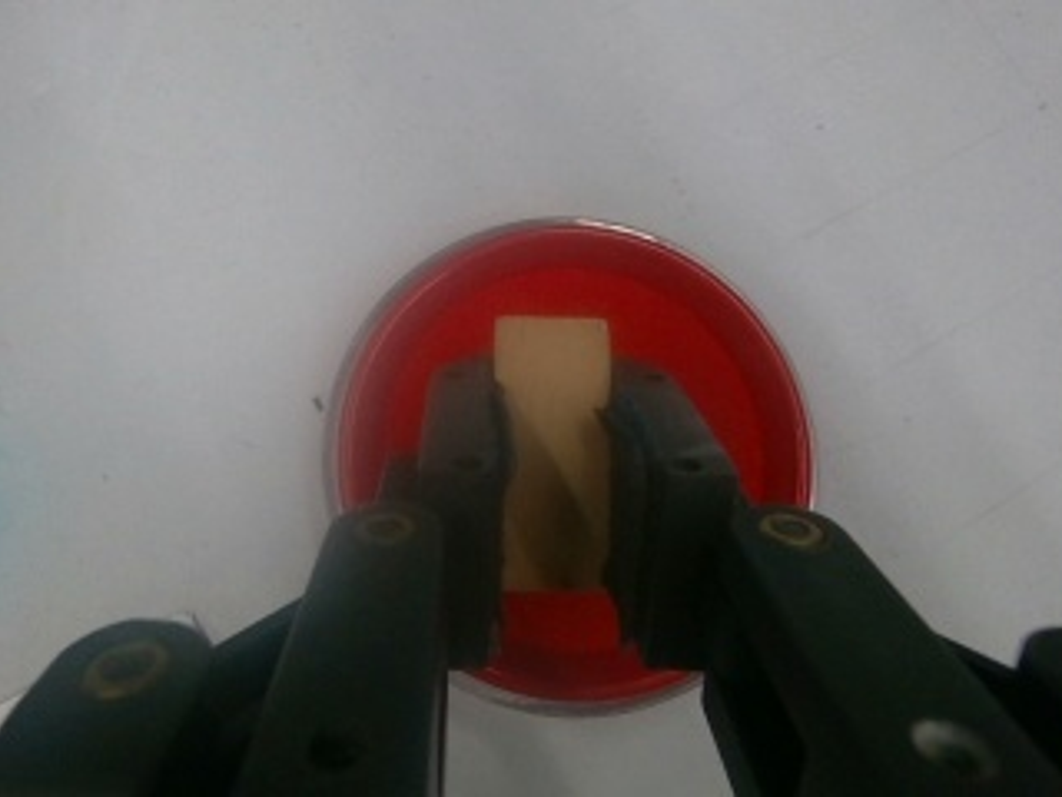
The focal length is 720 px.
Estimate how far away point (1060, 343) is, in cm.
14.1
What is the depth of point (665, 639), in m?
0.077
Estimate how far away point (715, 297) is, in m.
0.121
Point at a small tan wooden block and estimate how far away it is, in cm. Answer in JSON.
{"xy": [552, 413], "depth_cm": 9.1}
